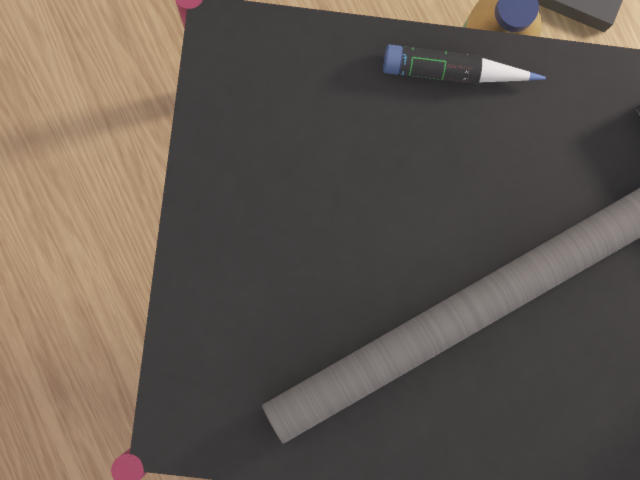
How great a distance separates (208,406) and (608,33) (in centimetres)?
51.4

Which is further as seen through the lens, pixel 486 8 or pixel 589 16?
pixel 589 16

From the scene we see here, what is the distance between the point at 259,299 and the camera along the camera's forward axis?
0.607 m

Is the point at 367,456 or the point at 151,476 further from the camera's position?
the point at 151,476

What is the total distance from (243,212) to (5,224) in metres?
0.336

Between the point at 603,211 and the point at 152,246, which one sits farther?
the point at 152,246

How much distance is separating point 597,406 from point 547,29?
1.325 ft

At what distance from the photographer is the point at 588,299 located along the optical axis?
2.016 feet

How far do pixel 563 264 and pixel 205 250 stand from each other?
20.7 cm

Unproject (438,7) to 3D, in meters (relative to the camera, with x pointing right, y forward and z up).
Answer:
(0.102, 0.896, 0.201)

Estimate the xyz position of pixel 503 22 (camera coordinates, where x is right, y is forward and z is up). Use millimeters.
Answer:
(134, 757, 159)

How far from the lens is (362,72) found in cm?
62.1

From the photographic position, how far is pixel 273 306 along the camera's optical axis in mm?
607

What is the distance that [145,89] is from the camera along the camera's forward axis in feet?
2.890

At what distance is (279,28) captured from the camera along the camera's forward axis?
62.2 cm

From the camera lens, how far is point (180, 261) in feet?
1.993

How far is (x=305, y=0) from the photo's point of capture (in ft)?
2.928
